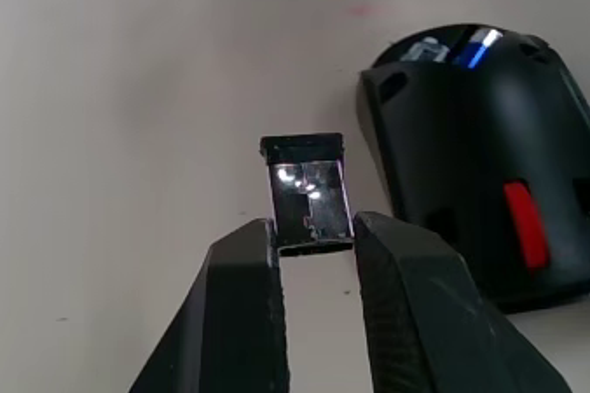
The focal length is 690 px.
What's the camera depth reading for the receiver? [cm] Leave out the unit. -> 10.9
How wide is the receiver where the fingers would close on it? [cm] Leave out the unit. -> 1.2
